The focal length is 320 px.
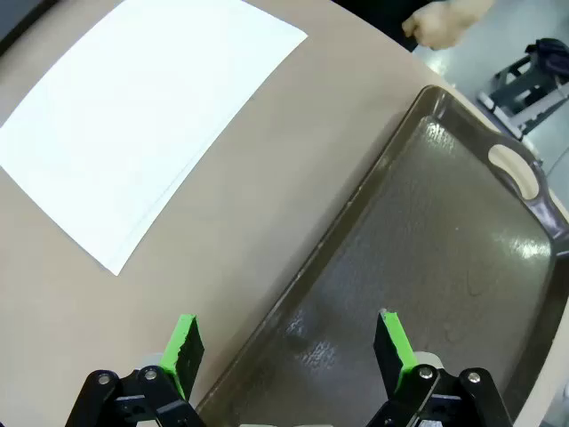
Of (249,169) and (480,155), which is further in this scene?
(480,155)

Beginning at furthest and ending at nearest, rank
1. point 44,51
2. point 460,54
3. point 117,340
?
point 460,54
point 44,51
point 117,340

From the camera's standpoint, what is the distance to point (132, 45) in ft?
0.880

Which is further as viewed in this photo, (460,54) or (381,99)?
(460,54)

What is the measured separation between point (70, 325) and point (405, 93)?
0.385 meters

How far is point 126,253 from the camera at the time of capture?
234 millimetres

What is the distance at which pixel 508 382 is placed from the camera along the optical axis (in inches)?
9.85

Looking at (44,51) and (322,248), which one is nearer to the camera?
(322,248)

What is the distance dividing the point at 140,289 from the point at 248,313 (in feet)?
0.286

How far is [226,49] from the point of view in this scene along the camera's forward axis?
0.920 ft

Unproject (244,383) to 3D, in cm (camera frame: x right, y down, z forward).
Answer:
(-3.1, 12.1, 22.1)

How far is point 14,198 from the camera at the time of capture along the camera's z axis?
22.4 centimetres

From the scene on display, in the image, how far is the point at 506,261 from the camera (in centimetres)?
27.7

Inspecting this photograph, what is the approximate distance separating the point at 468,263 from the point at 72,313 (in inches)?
14.00

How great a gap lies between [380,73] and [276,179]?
166mm

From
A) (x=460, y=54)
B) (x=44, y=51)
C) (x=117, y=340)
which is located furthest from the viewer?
(x=460, y=54)

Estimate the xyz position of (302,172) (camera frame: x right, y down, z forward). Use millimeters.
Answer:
(14, -43, 267)

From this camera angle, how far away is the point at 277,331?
231mm

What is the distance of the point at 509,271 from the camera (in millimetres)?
275

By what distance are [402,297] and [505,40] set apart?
8.120 feet

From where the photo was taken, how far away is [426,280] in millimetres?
260

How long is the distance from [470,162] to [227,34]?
0.283m

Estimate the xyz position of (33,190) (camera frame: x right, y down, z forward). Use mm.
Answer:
(-233, -30, 229)
